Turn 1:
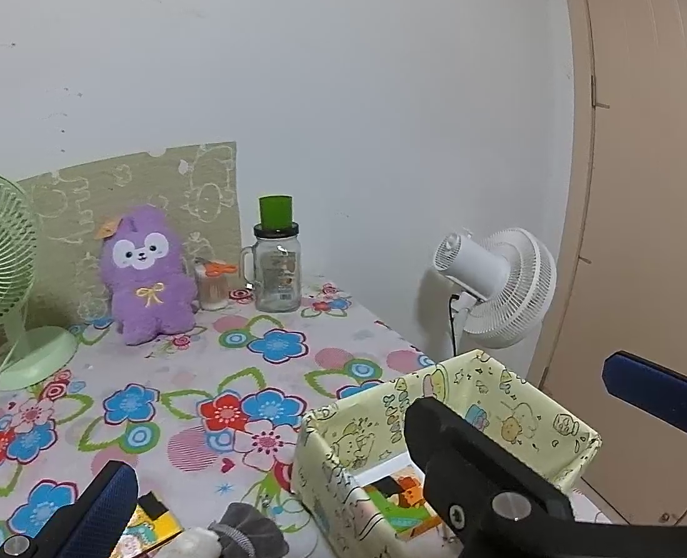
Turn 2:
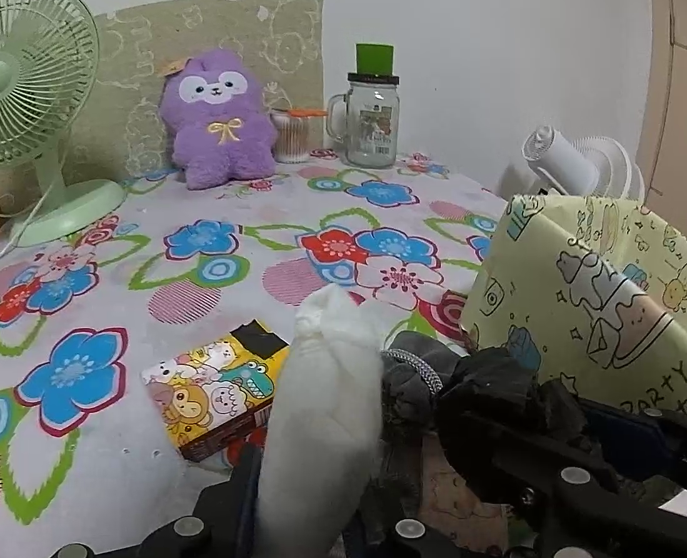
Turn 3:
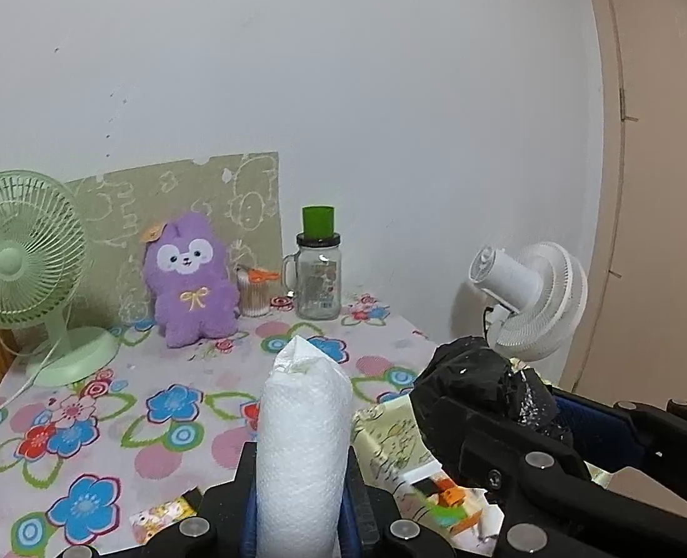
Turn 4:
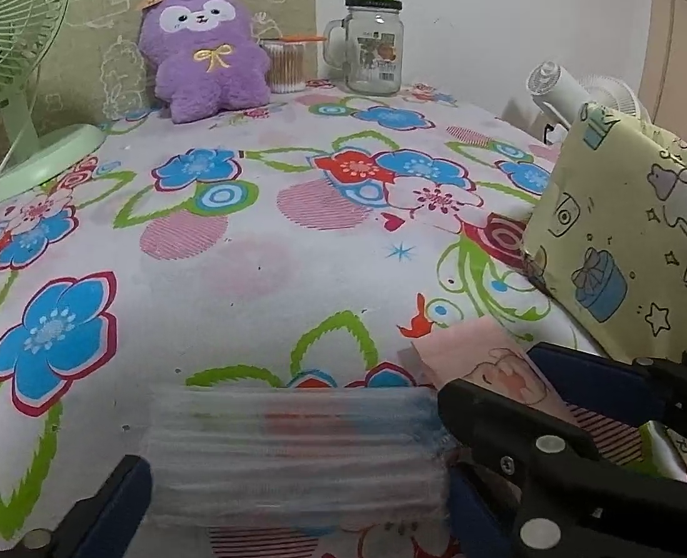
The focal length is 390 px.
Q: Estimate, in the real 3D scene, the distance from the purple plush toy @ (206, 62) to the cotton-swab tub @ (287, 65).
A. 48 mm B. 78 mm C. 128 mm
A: C.
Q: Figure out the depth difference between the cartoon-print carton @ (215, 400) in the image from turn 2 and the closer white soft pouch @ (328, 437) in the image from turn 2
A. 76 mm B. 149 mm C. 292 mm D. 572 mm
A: A.
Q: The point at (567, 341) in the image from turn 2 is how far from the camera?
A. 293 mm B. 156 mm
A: B.
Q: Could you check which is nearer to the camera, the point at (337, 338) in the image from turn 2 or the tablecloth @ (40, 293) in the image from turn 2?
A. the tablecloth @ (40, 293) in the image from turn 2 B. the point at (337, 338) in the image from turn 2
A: B.
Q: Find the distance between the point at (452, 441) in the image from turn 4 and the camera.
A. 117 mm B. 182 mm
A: A.
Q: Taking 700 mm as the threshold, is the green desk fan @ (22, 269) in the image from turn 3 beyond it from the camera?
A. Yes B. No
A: B.
